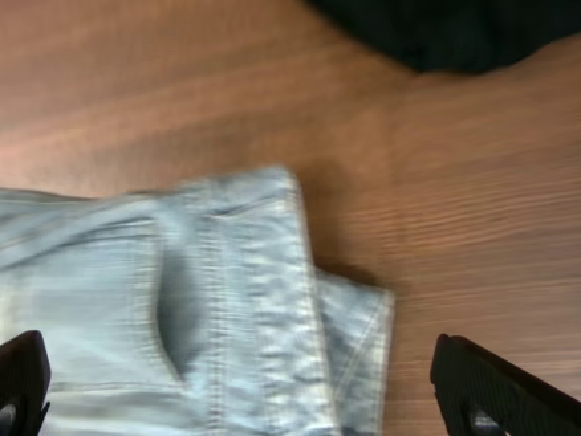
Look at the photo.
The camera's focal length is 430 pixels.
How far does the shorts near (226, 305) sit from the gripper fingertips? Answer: 17.7 centimeters
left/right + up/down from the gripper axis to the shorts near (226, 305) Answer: left 1.5 centimeters, then down 10.2 centimeters
